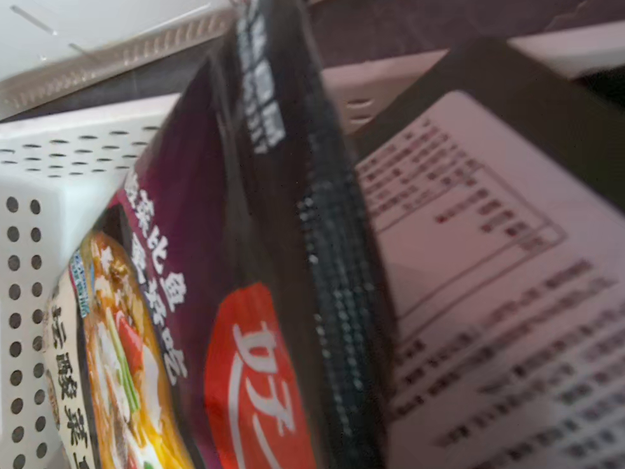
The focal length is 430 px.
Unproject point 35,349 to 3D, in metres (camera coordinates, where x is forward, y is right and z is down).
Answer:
(0.215, -0.158, 0.061)

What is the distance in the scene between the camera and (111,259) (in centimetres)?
12.0

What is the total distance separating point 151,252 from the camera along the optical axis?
100 mm

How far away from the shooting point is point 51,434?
221 mm

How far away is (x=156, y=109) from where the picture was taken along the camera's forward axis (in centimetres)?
14.4

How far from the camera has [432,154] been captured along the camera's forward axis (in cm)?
10.3

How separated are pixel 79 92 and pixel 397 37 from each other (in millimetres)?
175

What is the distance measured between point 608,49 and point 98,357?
0.162m

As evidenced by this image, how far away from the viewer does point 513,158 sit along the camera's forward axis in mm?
98

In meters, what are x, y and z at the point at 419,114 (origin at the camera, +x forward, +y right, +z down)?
(0.107, 0.022, -0.025)

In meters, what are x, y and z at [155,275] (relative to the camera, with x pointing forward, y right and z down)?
(0.099, -0.038, 0.009)

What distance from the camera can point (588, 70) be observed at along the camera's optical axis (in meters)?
0.134

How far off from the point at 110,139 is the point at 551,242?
0.149 meters

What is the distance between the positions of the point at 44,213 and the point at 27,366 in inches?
3.23

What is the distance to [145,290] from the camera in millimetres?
103

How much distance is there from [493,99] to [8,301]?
224 mm

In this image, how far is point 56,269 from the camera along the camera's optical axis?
0.749ft
